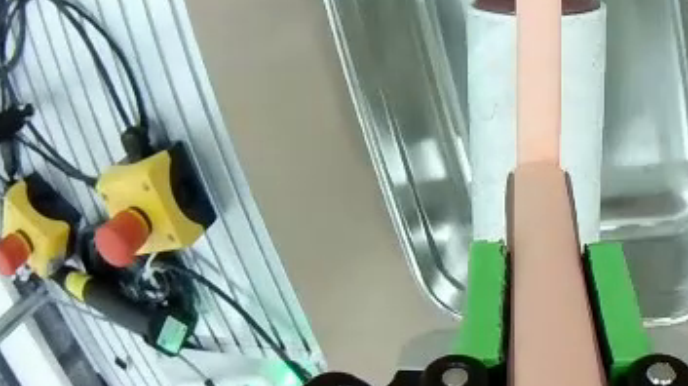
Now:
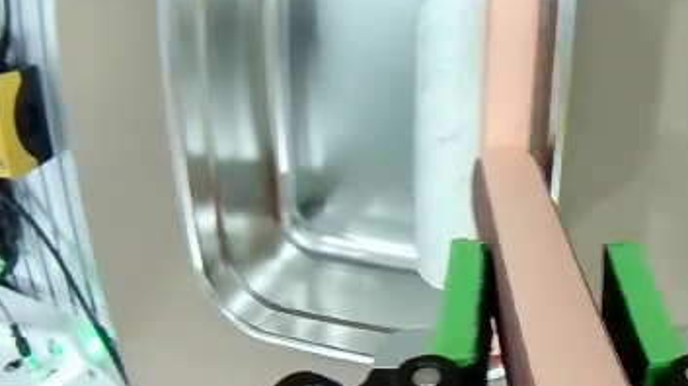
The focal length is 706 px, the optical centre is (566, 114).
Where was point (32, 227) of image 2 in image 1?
[206, 287]
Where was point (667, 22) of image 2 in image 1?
out of view
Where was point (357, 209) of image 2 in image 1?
hidden
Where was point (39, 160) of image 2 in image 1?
[205, 225]
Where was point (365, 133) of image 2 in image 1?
hidden
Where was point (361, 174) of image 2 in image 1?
hidden
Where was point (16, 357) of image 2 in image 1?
out of view
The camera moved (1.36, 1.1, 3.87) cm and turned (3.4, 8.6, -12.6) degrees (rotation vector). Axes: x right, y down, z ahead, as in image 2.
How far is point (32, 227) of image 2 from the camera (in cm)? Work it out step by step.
In image 1: (206, 287)
Lens distortion: too large to triangulate
Estimated depth: about 49.4 cm
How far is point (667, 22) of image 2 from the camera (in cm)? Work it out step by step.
In image 1: out of view, so can't triangulate
Estimated depth: about 23.3 cm
